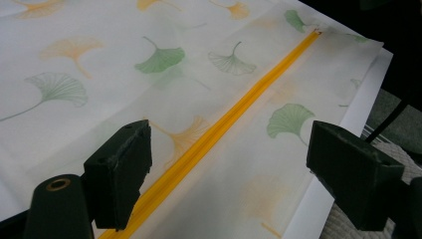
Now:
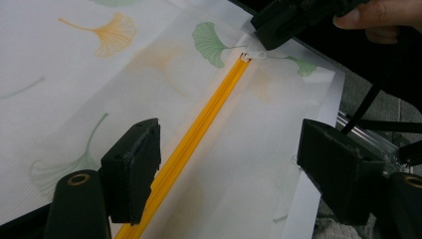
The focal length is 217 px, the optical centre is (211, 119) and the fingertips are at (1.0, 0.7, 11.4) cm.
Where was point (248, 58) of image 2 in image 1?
[319, 31]
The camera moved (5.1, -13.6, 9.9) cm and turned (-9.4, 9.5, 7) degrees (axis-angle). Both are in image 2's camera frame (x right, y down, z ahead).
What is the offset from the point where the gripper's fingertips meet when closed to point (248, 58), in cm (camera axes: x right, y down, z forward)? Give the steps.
In image 1: (319, 31)
Lens distortion: small
With the camera's turn undone = (319, 31) rotated by (9.4, -9.5, -7) degrees = (271, -17)
Shift in y = -17 - 58 = -75 px
Pixels from centre = -17 - 119 = -136 px
Depth = (focal length * move down - pixels from centre * move ahead) / shift = (217 * (-13.6) - (-136) * 9.9) / (-75) = (-2951.2 - (-1346.4)) / (-75) = -1604.8 / (-75) = 21.4 cm
Right of the camera = (x - centre x) * depth / focal length = (248 - 211) * 21.4 / 217 = 3.6 cm
Down from the camera = (y - centre y) * depth / focal length = (58 - 119) * 21.4 / 217 = -6.0 cm
From the fingertips = (right, down, depth) - fingertips = (3.6, -6.0, 21.4) - (1.0, 0.7, 11.4) = (2.6, -6.7, 10.0) cm
Between the fingers? no
